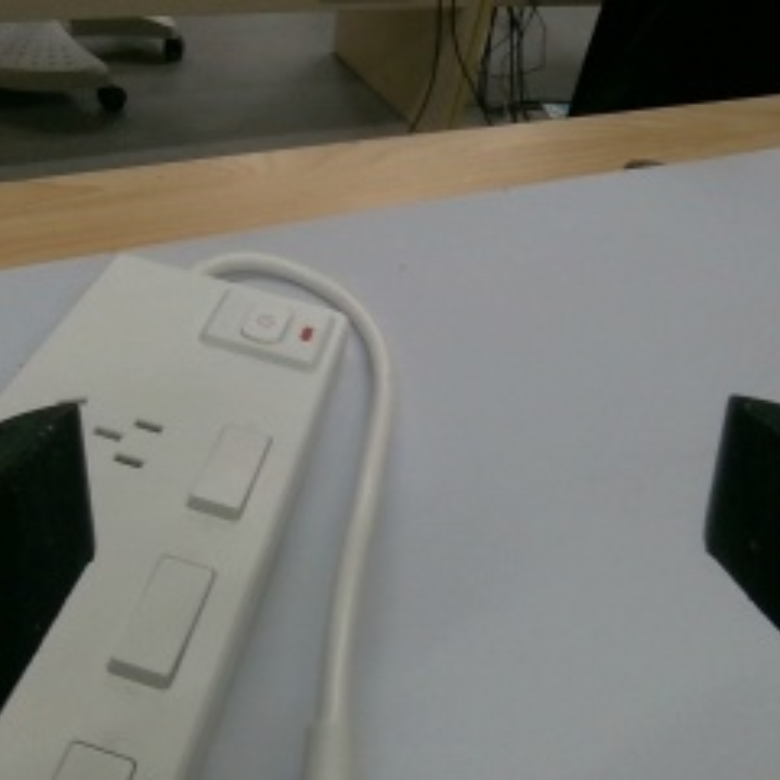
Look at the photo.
Input: If the camera pans steadily, which direction, left or right, makes the switch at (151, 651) drop out of view soonest?
Output: right
Input: Within the frame, could more equal-width items be lined up side by side to the right of the switch than to its left?
Output: yes
Input: Measuring distance in pixels from the image's bottom edge, which of the power strip or the switch is closer?
Output: the switch
